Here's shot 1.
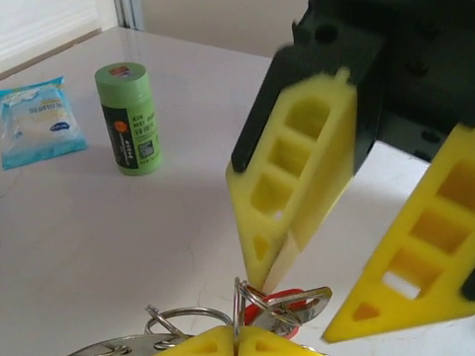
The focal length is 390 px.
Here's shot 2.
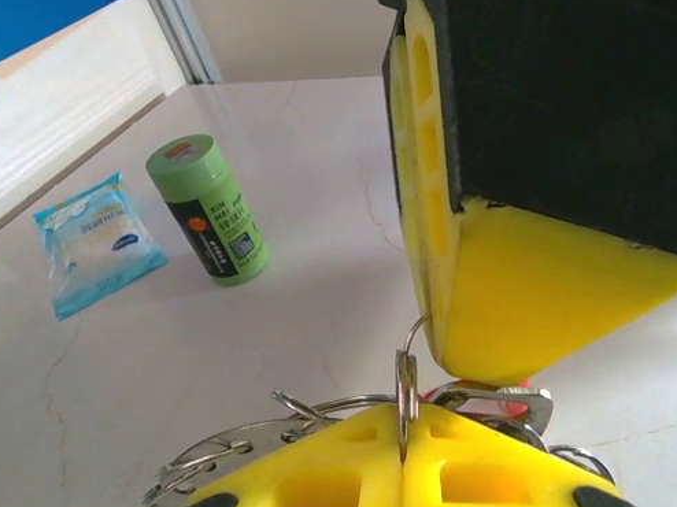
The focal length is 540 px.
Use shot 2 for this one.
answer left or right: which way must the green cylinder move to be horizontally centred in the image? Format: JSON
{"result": "right"}
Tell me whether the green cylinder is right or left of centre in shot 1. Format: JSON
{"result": "left"}
